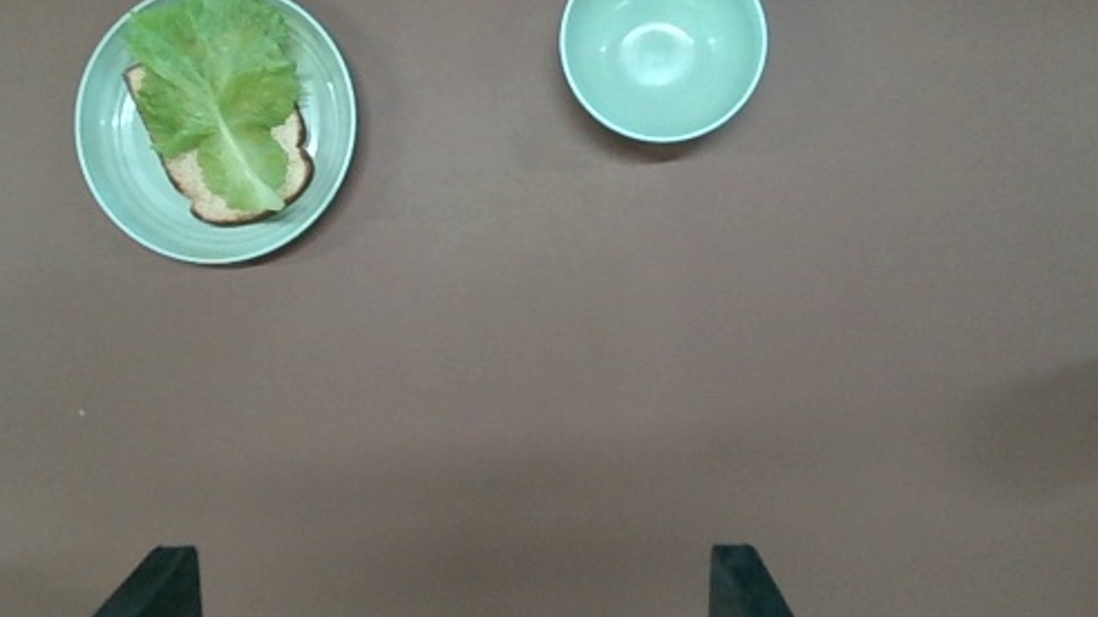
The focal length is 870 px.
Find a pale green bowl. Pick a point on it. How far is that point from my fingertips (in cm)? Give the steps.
Where the fingertips would meet: at (458, 565), depth ≈ 16.4 cm
Pale green bowl: at (663, 27), depth ≈ 60.6 cm
Ahead = object depth - fingertip depth = 60.6 - 16.4 = 44.2 cm
Right of the fingertips ≈ 11.6 cm
Down from the fingertips ≈ -20.9 cm
Straight-line distance = sqrt(ahead^2 + right^2 + down^2) = sqrt(44.2^2 + 11.6^2 + (-20.9)^2) = 50.2 cm
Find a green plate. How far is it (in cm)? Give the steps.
Pixel: (130, 184)
Edge pixels: (77, 121), (356, 121)
Size in the image = 356 - 77 = 279 px
Actual size ≈ 19.7 cm
Depth = focal length * actual size / size in the image = 870 * 19.7 / 279 = 61.4 cm
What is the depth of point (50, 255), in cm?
62.9
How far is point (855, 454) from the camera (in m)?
0.604
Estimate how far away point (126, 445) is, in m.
0.623
